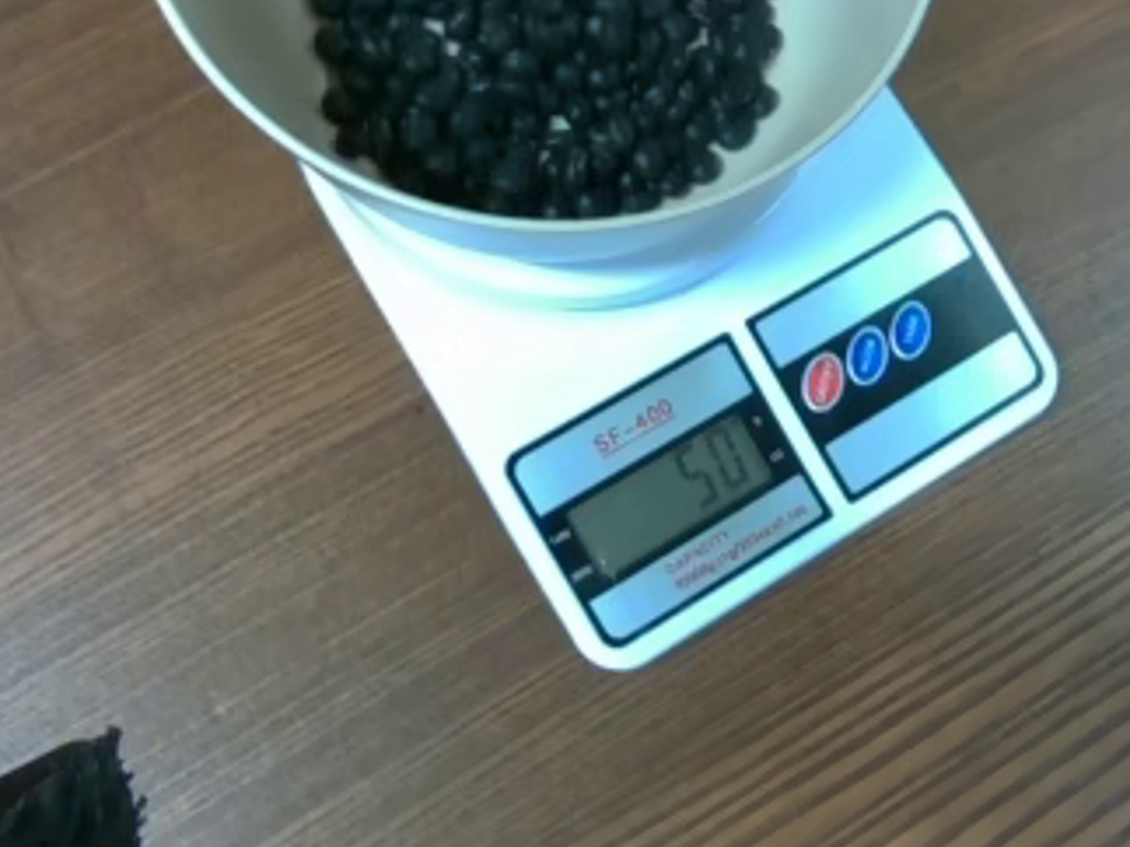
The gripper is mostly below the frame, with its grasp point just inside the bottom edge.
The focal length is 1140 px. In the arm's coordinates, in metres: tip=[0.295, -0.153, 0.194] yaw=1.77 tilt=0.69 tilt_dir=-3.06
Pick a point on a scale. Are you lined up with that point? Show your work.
Scale: pixel (704, 421)
Going straight down, the gripper lands at: (604, 719)
Offset right in the picture ≈ 0.023 m
Offset up in the picture ≈ 0.076 m
Picture right, in the arm's axes = (cos(yaw), sin(yaw)) = (cos(1.77), sin(1.77)) = (-0.198, 0.980)
Picture up, in the arm's axes = (-sin(yaw), cos(yaw)) = (-0.980, -0.198)
Move = offset right × picture right + offset up × picture up = 0.023 × (-0.198, 0.980) + 0.076 × (-0.980, -0.198) = (-0.079, 0.007) m
Goal = tip + move = (0.295, -0.153) + (-0.079, 0.007) = (0.216, -0.146) m
Length of the move = √((-0.079)² + 0.007²) = 0.079 m
Lined up (within 0.02 m)? 0.079 ≥ 0.02, so no
